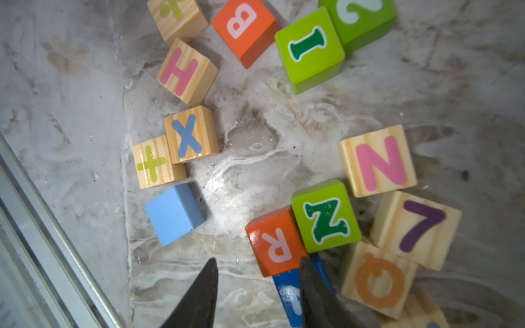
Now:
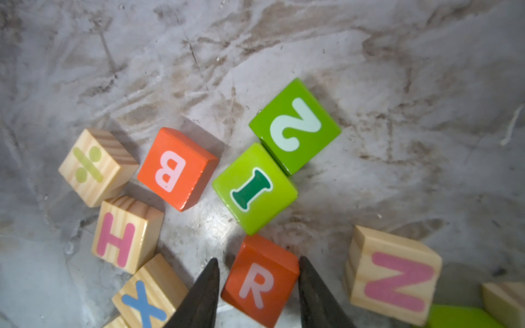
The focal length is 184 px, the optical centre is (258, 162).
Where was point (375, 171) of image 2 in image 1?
[410, 74]
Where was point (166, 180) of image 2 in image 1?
[236, 28]
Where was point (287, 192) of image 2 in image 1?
[336, 53]
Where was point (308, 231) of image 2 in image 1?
[335, 113]
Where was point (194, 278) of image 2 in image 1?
[225, 132]
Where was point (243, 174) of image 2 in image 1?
[305, 30]
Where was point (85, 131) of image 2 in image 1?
out of view
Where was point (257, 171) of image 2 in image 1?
[316, 29]
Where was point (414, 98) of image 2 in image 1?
[466, 18]
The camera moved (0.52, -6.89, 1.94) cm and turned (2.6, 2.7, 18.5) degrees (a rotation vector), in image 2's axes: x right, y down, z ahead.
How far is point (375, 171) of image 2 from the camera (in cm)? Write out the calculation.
Same point in image 1: (410, 74)
Lens distortion: small, but non-square pixels can throw off triangulation
Estimated depth ≈ 8.9 cm
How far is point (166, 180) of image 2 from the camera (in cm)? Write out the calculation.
Same point in image 1: (236, 28)
Lens distortion: small, but non-square pixels can throw off triangulation
Estimated depth ≈ 9.2 cm
